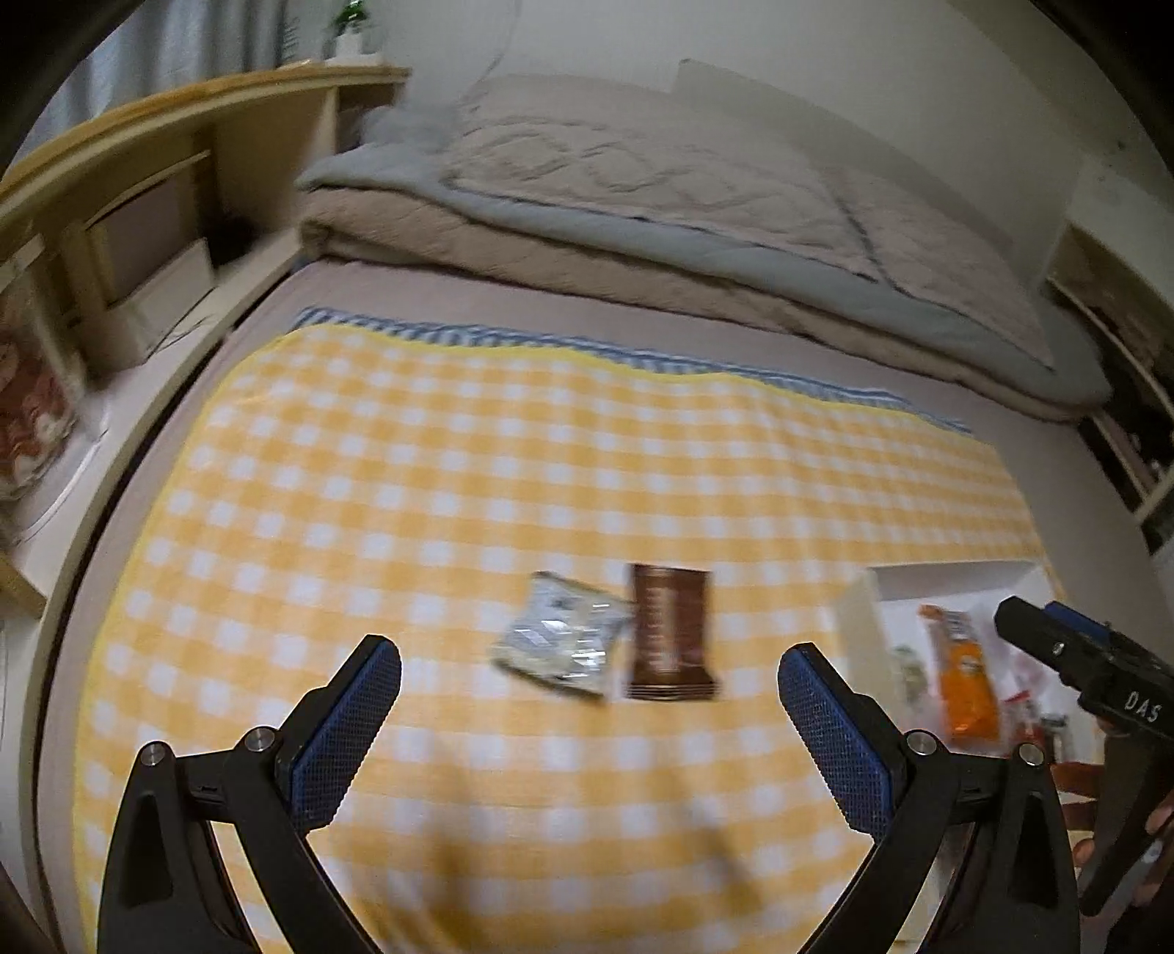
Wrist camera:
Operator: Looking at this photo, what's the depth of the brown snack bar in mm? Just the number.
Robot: 271
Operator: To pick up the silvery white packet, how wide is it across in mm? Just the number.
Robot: 59
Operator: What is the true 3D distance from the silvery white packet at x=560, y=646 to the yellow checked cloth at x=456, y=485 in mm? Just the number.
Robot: 134
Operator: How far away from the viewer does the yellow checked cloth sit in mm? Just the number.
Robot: 317
